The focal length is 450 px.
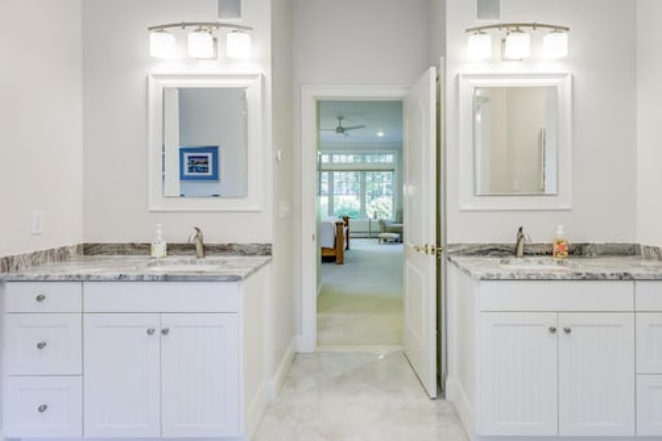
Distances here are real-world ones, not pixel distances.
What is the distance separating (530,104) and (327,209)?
10291 mm

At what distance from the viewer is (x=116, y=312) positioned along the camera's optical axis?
222 cm

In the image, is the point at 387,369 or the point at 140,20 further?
the point at 387,369

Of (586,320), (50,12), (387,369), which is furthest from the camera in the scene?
(387,369)

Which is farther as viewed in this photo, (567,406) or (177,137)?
(177,137)

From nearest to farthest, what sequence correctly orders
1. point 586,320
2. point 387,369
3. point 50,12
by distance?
point 586,320
point 50,12
point 387,369

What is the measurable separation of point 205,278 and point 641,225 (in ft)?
8.08

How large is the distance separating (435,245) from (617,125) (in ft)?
4.32

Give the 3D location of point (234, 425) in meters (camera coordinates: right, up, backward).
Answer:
(-0.45, -0.96, -2.22)

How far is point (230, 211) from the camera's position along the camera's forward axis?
277cm

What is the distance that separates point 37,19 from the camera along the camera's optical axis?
242 centimetres

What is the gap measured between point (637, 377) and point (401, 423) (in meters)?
1.20

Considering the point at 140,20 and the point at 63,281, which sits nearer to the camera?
the point at 63,281

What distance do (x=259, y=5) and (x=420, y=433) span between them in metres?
2.58

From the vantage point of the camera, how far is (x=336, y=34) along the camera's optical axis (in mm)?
3488

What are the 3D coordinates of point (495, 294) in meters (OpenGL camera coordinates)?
(0.79, -0.35, -2.14)

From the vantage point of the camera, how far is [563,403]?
212 cm

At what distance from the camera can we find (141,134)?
2795mm

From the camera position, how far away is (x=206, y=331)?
86.9 inches

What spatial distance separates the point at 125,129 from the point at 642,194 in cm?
310

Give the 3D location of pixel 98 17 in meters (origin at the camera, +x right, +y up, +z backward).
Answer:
(-1.39, 1.22, -2.77)

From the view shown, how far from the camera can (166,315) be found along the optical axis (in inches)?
87.0

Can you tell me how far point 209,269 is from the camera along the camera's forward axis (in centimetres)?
234
